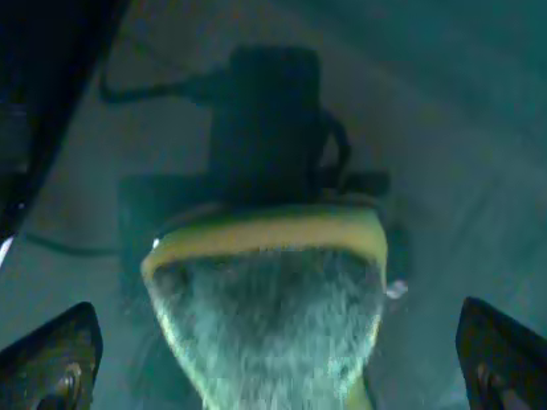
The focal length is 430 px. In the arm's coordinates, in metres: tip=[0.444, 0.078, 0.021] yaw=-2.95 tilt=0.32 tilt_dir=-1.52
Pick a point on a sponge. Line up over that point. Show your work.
Sponge: at (269, 304)
Where the gripper would land: (276, 317)
Offset right in the picture ≈ -0.001 m
Offset up in the picture ≈ 0.003 m
Picture right, in the arm's axes = (cos(yaw), sin(yaw)) = (cos(-2.95), sin(-2.95)) = (-0.982, -0.190)
Picture up, in the arm's axes = (-sin(yaw), cos(yaw)) = (0.190, -0.982)
Move = offset right × picture right + offset up × picture up = -0.001 × (-0.982, -0.190) + 0.003 × (0.190, -0.982) = (0.002, -0.003) m
New position = tip + move = (0.444, 0.078) + (0.002, -0.003) = (0.446, 0.075) m
Length of the move = √(0.002² + (-0.003)²) = 0.004 m
Lined up already (within 0.02 m)? 0.004 < 0.02, so yes
